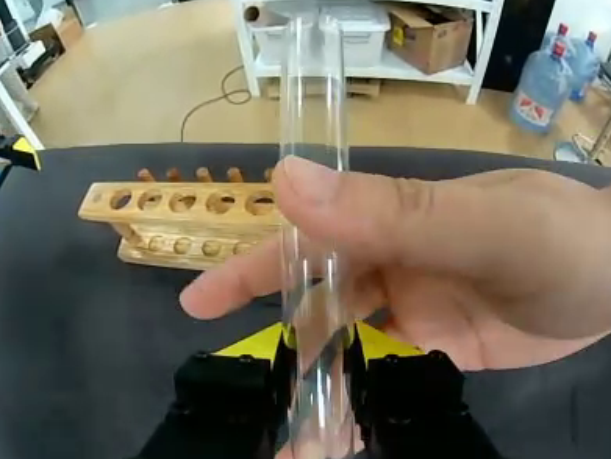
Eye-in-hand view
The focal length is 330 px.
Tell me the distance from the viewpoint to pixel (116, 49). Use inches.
around 89.3 in
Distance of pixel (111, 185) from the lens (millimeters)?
around 249 mm
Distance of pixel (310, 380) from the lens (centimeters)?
around 9.7 cm
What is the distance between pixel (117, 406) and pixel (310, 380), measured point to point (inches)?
around 9.6 in
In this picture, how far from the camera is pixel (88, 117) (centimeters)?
around 179.0 cm
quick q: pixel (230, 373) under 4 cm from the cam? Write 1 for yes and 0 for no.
0
